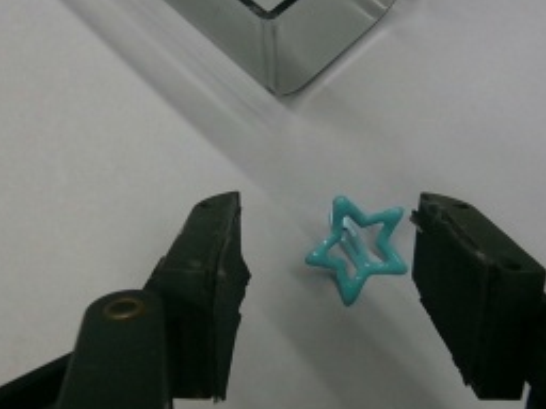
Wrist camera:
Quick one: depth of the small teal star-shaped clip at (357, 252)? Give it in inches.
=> 5.1 in, roughly.
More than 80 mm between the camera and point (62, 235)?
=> Yes
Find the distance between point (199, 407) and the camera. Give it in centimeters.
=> 11.9 cm from the camera.
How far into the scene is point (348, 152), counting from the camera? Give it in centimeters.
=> 13.9 cm from the camera.
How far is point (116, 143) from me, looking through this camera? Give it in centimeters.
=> 14.3 cm or so.
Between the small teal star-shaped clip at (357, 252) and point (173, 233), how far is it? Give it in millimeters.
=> approx 52 mm
